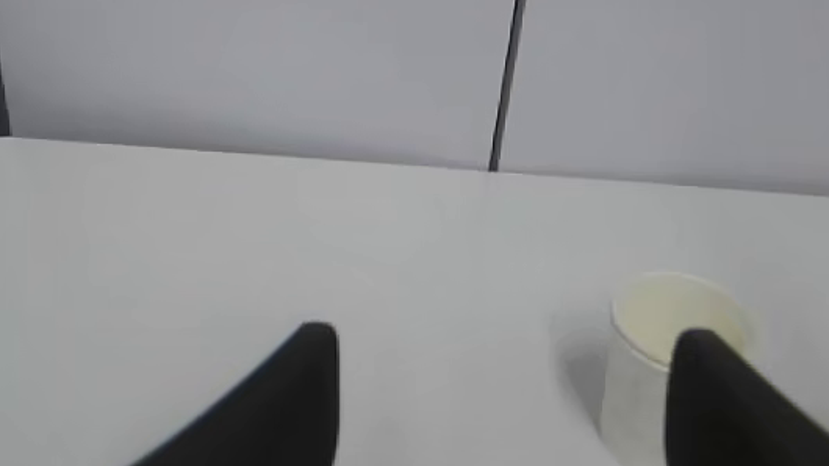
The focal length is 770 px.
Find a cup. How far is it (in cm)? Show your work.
Position in the image: (659, 305)
Endpoints: (604, 441), (708, 281)
Apparent size = sqrt((708 - 604)**2 + (441 - 281)**2) = 191 px
True size ~ 10.0 cm
Depth = focal length * true size / apparent size = 770 * 10.0 / 191 = 40.3 cm
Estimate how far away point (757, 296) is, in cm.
54.0
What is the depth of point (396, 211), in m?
0.571
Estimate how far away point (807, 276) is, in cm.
57.2
